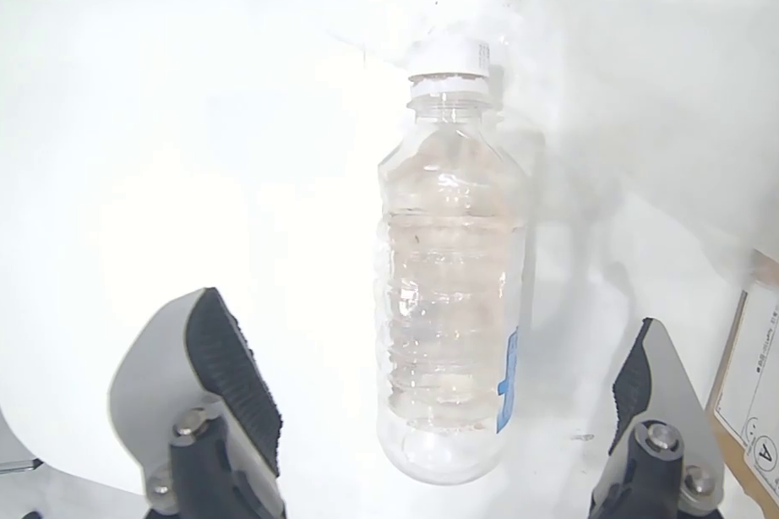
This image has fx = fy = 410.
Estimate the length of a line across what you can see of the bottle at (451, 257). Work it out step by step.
Real span ≈ 17.4 cm
Edge pixels: (449, 484), (454, 39)
Span in pixels = √((454 - 449)² + (484 - 39)²) = 445 px
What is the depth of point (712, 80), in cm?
16.3
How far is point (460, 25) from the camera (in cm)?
16.8
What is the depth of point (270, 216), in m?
0.21
